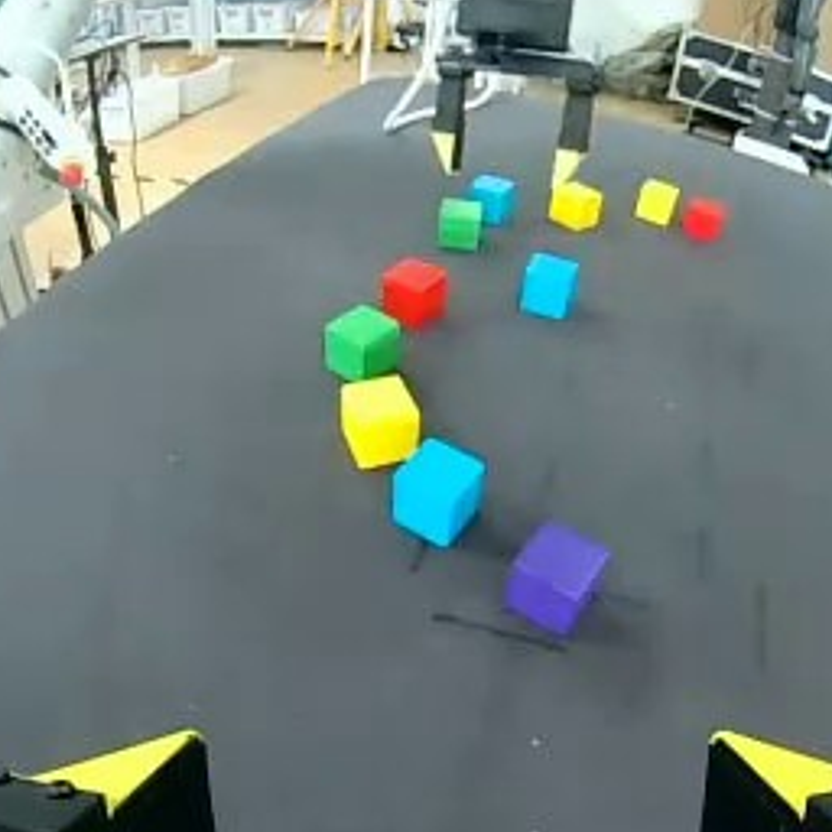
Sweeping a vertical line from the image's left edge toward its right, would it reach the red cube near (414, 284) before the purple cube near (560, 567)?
yes
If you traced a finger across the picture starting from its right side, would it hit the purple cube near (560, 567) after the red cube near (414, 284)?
no
